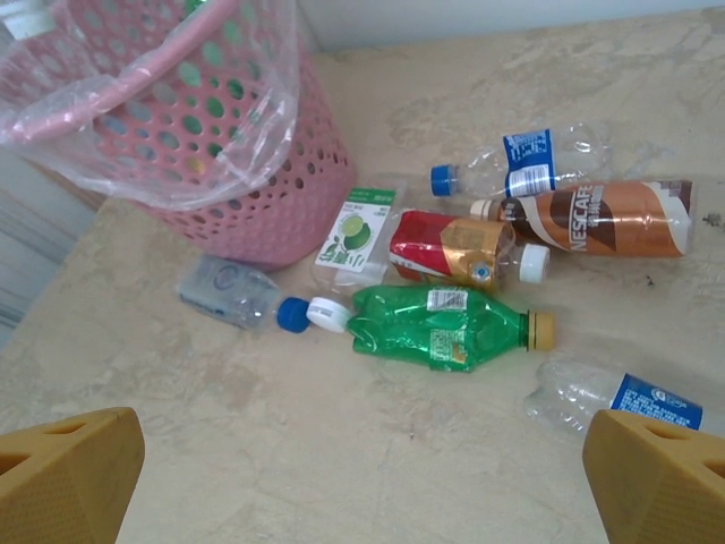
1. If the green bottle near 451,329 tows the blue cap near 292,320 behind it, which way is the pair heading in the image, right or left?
right
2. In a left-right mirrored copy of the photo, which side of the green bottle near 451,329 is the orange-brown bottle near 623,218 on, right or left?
left
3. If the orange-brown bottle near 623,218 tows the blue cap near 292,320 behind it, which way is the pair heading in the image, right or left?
right
